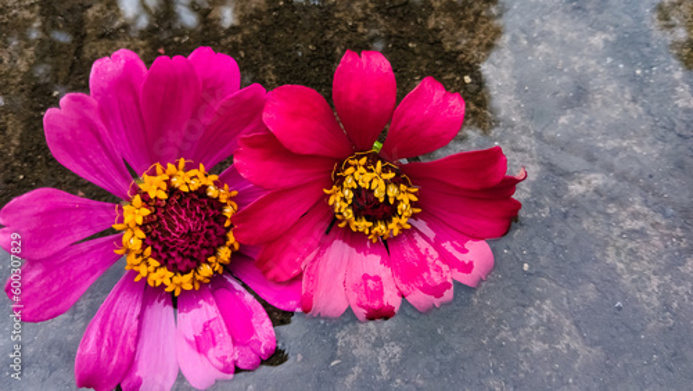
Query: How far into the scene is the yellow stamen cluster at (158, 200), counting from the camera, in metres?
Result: 0.192
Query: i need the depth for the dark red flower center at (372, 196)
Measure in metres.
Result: 0.197
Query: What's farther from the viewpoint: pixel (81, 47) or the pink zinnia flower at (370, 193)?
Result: pixel (81, 47)
